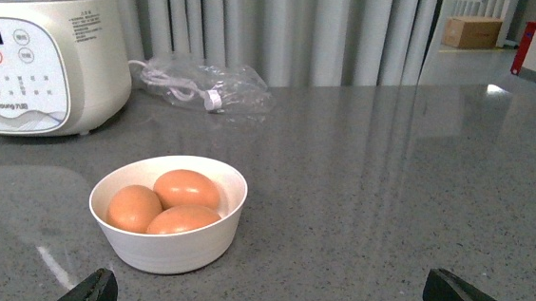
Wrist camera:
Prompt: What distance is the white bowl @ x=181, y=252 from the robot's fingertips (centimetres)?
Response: 16.1 cm.

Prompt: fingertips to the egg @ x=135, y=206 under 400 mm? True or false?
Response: True.

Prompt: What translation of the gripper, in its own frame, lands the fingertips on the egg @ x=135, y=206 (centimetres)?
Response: Left by 8.1 cm, down by 7.9 cm, forward by 16.3 cm.

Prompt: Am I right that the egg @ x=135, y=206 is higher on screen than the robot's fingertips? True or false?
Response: True.

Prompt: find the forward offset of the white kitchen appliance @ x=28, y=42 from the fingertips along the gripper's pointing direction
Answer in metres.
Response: 0.361 m.

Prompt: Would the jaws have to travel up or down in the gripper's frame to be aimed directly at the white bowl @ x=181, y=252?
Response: Down.

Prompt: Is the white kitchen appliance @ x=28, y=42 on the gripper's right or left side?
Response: Left.

